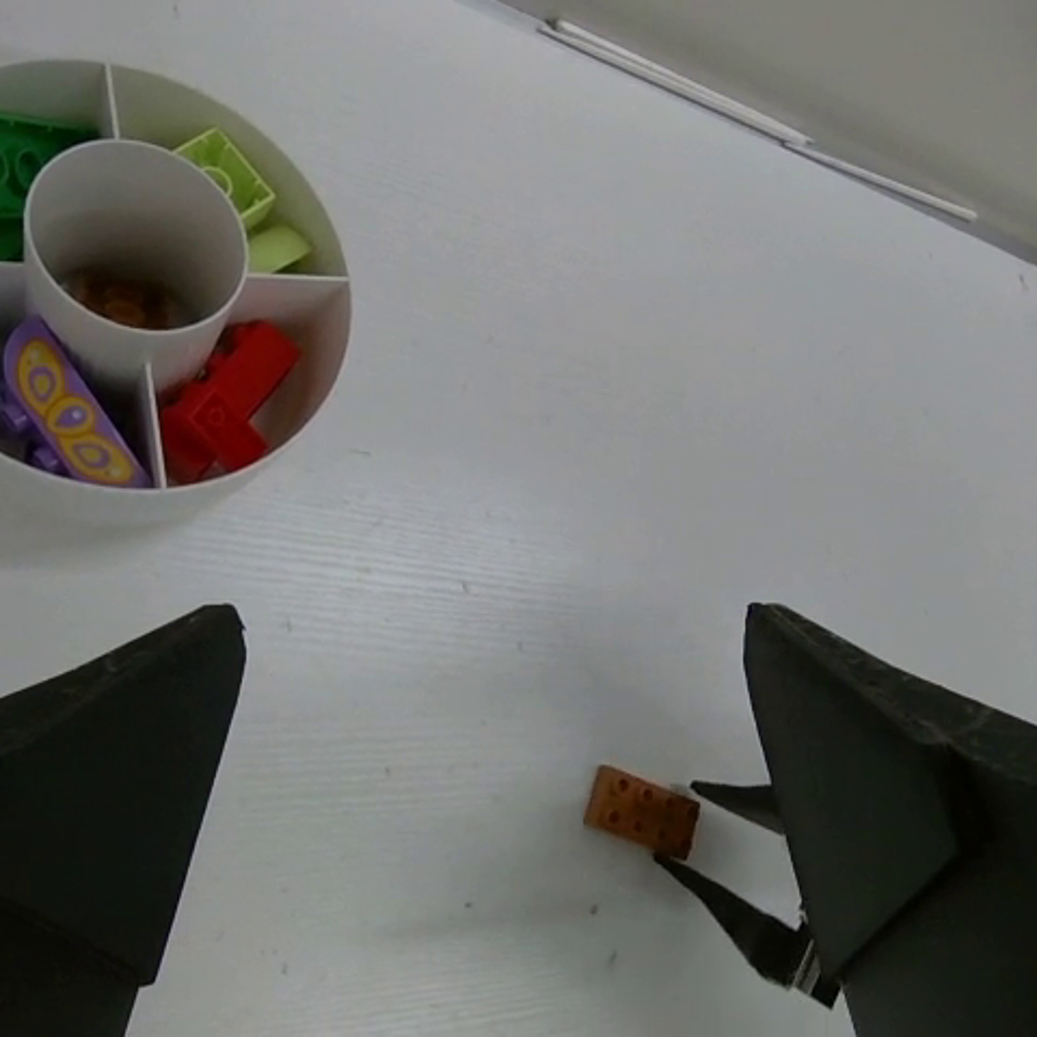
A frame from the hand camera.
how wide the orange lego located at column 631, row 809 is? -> Just about 1.2 in.
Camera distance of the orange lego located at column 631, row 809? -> Somewhere near 17.1 in.
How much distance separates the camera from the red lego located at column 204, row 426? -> That's 11.5 in.
